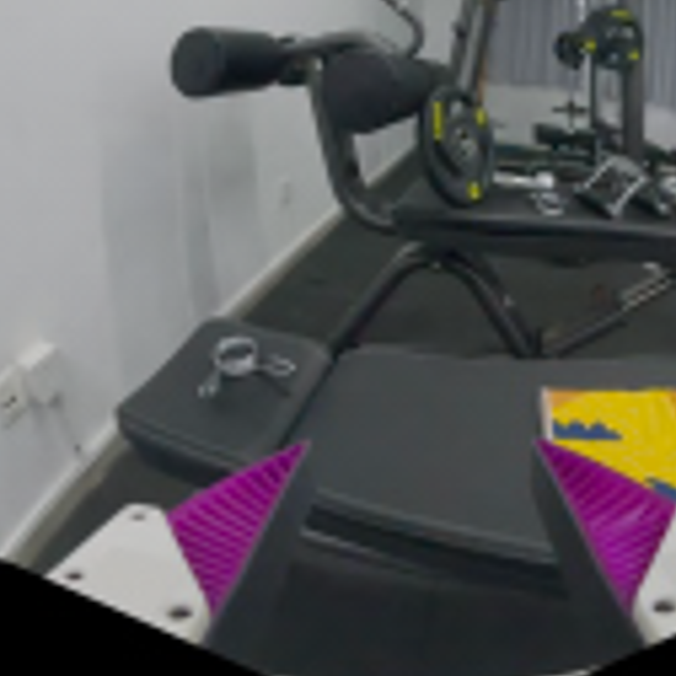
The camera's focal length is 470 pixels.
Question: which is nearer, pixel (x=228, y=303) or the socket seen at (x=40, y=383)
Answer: socket seen at (x=40, y=383)

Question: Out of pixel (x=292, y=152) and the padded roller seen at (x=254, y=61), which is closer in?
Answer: padded roller seen at (x=254, y=61)

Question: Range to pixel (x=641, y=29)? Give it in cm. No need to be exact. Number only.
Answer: 145

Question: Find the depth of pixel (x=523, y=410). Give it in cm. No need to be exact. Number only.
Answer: 51

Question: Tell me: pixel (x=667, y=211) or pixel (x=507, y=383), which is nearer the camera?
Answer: pixel (x=507, y=383)

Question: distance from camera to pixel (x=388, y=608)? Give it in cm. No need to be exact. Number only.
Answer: 82

